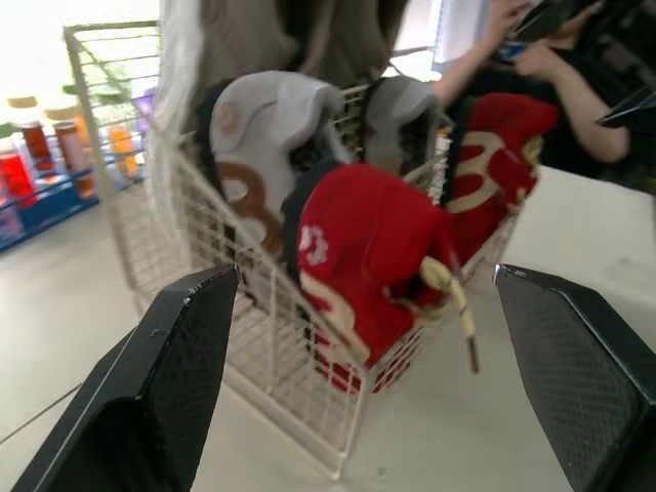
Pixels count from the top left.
What's the depth of the spot at pixel column 41, row 202 in this frame (cm)? Number only.
42.7
Which of these two is further from the camera: the spot at pixel column 216, row 363, the spot at pixel column 180, row 241?
spot at pixel column 180, row 241
Can you tell how far the spot at pixel column 441, row 278 is from the camera (cm)? Number only.
17.0
So how far away from us is the spot at pixel column 286, row 84 in this picture (cm)? Number only.
19.3
How much distance separates the camera from the spot at pixel column 376, row 202 (cm)? Number only.
16.7
What distance separates the spot at pixel column 288, row 60 from the camera (cm)? Number only.
23.9
The spot at pixel column 441, row 278 is how far from the spot at pixel column 41, row 202 (cm)? Number only.
43.9
